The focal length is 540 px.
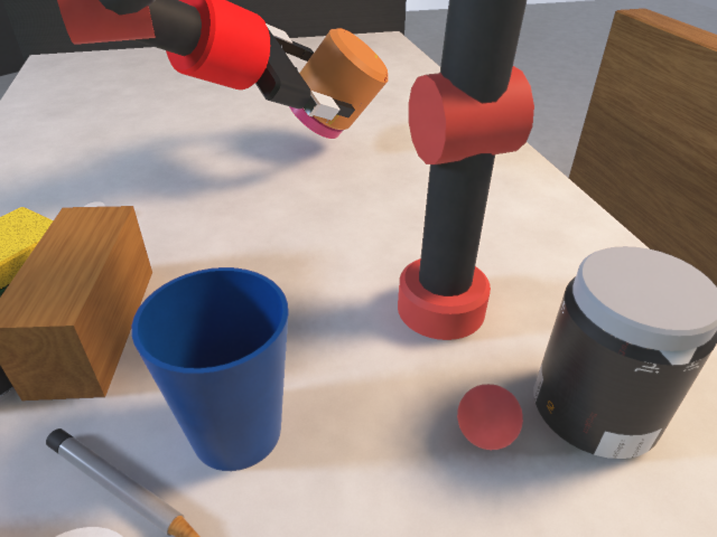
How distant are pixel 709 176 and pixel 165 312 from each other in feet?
4.074

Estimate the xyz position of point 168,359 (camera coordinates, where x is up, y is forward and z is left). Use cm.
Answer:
(-5.3, 31.6, 11.1)

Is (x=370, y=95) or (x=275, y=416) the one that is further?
(x=370, y=95)

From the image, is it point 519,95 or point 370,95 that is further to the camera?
point 370,95

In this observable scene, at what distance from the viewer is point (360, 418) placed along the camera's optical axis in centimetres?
36.2

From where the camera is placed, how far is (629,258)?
0.318m

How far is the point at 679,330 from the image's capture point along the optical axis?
0.272 m

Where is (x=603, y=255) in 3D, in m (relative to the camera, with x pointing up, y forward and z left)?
(0.008, 0.320, -0.144)

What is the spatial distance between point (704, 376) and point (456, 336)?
179 millimetres

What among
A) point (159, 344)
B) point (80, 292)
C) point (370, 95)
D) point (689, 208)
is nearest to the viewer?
point (159, 344)

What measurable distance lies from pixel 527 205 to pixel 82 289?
42.8 centimetres

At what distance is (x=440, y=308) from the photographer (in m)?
0.398

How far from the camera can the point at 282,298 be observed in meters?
0.299

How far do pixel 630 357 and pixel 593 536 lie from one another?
10.5 centimetres

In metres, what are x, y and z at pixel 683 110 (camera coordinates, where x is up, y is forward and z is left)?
(0.352, 1.209, -0.724)

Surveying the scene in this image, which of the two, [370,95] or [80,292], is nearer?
[80,292]

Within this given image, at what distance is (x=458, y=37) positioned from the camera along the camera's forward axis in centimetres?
29.5

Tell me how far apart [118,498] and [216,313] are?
118 millimetres

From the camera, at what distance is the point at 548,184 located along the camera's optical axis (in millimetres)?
611

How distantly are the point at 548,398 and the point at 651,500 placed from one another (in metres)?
0.079

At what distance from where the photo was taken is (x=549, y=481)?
1.074 feet

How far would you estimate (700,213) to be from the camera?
120.8cm

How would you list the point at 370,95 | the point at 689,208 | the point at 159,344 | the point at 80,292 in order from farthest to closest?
the point at 689,208
the point at 370,95
the point at 80,292
the point at 159,344
